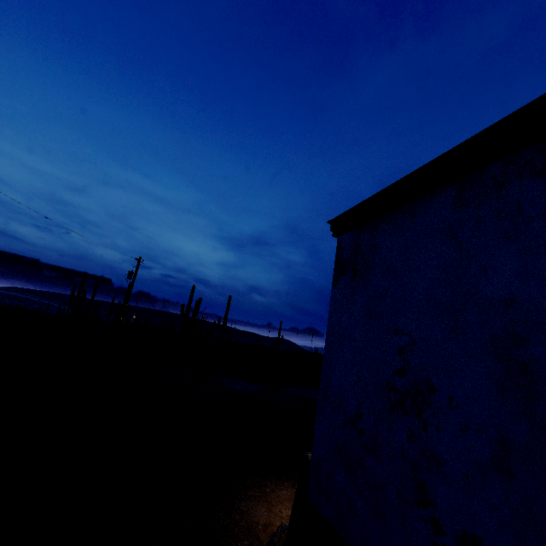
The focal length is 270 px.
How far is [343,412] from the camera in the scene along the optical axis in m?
2.87

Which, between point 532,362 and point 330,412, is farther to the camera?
point 330,412

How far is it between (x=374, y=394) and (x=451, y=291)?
1175 millimetres

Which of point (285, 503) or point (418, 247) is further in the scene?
point (285, 503)

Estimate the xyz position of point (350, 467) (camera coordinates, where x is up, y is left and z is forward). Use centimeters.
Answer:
(-185, -74, 261)

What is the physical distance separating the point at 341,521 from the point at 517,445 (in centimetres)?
184

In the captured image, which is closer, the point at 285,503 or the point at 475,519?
the point at 475,519

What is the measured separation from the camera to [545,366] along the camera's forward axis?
1495mm

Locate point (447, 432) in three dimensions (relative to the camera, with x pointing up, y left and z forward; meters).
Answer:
(-1.10, -1.20, 1.88)

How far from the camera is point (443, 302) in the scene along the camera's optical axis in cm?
214

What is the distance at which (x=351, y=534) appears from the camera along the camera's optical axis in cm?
240

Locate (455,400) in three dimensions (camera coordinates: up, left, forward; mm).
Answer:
(-877, -1258, 1877)

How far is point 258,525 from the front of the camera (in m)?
3.81

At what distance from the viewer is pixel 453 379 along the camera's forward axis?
1927 mm

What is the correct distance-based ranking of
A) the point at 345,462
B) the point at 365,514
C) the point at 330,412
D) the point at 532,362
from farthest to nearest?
the point at 330,412
the point at 345,462
the point at 365,514
the point at 532,362

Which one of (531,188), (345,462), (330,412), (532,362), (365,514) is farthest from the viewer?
(330,412)

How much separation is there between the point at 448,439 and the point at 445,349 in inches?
23.6

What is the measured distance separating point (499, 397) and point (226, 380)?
19005mm

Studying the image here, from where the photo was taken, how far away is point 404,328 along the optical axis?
2.41 meters

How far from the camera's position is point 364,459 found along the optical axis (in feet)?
8.11

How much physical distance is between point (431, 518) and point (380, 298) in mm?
1685

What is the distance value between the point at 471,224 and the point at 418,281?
59 cm

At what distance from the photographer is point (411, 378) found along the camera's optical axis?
223 centimetres
